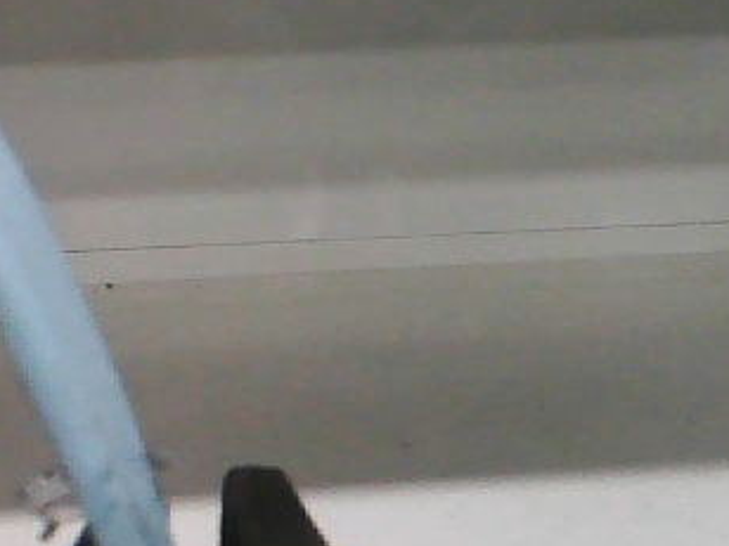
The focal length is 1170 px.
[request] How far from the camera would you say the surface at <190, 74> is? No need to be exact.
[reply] 60 centimetres.
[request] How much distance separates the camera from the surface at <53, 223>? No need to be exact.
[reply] 62 centimetres.
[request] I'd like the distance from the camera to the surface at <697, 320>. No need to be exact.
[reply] 62 centimetres.
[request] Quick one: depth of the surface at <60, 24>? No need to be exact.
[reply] 58 centimetres.
